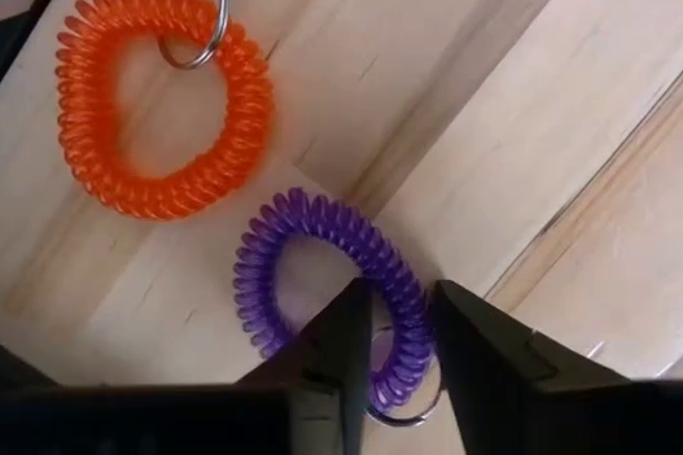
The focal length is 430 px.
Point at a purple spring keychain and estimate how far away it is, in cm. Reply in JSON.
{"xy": [323, 219], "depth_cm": 9.2}
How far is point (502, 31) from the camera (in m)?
0.09
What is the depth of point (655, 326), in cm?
10.5
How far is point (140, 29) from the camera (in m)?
0.09
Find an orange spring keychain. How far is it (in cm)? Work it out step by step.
Pixel: (130, 13)
Edges: (60, 104), (272, 104)
Span in pixels = 272 - 60 = 212 px
Actual span ≈ 4.8 cm
Depth = focal length × actual span / span in pixels = 430 × 4.8 / 212 = 9.7 cm
